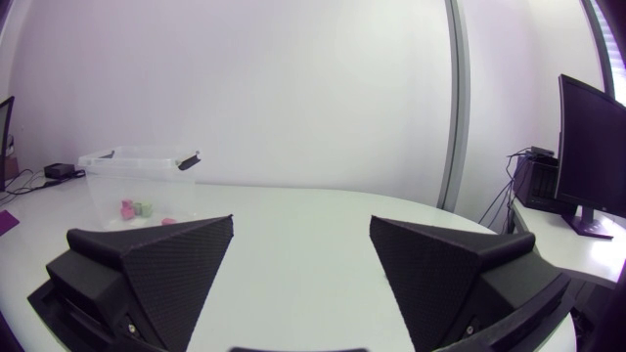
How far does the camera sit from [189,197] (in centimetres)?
41.4

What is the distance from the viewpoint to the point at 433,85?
2.538 feet

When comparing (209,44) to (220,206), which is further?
(209,44)

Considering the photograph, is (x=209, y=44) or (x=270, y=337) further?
(x=209, y=44)

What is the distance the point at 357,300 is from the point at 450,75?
953mm

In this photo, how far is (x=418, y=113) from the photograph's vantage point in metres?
0.797

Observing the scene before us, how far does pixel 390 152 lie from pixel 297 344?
758 mm

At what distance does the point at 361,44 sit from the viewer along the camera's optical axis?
71.9 centimetres

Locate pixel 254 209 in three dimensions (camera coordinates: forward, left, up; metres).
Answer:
(0.597, 0.136, -0.124)

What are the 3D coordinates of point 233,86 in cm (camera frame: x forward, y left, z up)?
(72.1, 24.9, 27.5)

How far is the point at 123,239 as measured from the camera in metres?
0.045

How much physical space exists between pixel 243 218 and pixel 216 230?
479 millimetres

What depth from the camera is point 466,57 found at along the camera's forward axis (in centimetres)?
49.4

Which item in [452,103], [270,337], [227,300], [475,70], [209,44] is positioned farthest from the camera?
[475,70]

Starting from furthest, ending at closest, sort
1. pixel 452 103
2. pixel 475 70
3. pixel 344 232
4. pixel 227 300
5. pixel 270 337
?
pixel 475 70 → pixel 452 103 → pixel 344 232 → pixel 227 300 → pixel 270 337

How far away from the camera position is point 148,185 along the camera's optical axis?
355mm

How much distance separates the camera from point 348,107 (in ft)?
2.529

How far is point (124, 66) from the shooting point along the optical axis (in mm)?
644

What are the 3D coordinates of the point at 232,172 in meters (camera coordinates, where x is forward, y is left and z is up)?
(0.791, 0.265, -0.029)

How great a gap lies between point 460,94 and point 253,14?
755 millimetres

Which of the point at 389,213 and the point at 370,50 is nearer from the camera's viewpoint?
the point at 389,213

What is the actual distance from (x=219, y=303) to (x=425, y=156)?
89.4 cm

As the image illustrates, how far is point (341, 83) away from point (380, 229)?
0.737 meters
